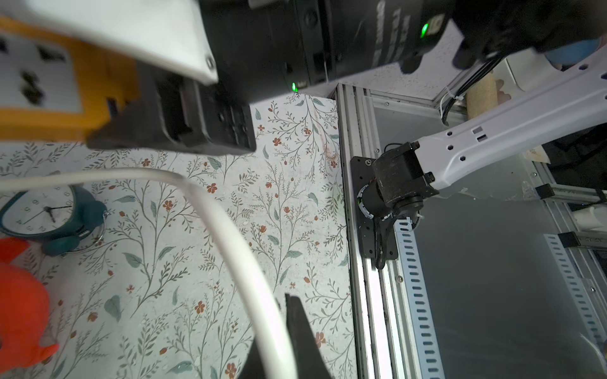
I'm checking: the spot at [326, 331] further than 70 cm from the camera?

no

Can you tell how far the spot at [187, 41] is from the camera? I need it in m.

0.084 m

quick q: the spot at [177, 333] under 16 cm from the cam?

no

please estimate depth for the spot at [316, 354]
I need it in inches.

2.5 in

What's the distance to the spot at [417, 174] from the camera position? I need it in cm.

30.9 cm

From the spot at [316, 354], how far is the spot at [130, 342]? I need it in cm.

34.2 cm

